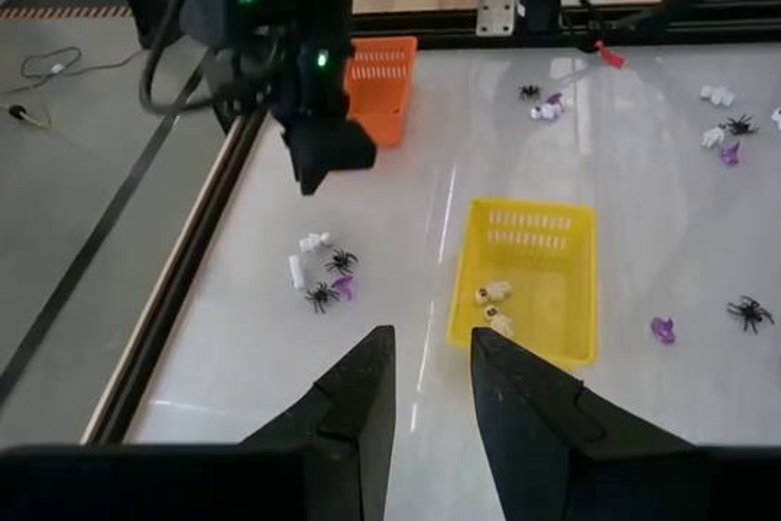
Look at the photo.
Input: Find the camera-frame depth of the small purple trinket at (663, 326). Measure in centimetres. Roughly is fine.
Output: Estimated at 41 centimetres.
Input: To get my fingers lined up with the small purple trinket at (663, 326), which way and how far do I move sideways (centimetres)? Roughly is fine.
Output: Roughly 23 centimetres right for the small purple trinket at (663, 326).
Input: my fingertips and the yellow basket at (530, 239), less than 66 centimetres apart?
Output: yes
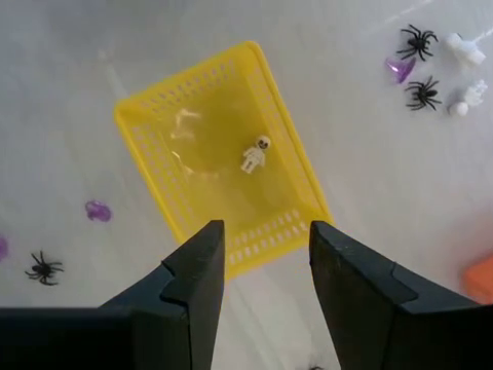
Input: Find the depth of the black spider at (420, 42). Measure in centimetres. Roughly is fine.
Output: Estimated at 29 centimetres.
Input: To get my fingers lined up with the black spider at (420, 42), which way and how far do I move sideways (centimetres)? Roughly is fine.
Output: Roughly 14 centimetres right for the black spider at (420, 42).
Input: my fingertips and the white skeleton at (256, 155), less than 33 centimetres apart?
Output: yes
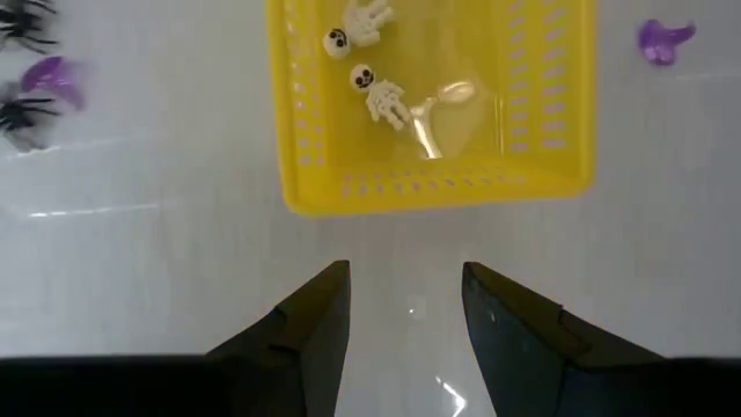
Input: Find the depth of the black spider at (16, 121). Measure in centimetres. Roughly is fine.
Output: Estimated at 18 centimetres.
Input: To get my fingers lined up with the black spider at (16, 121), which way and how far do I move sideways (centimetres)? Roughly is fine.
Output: Roughly 18 centimetres left for the black spider at (16, 121).
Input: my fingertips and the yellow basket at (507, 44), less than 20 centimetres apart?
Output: yes
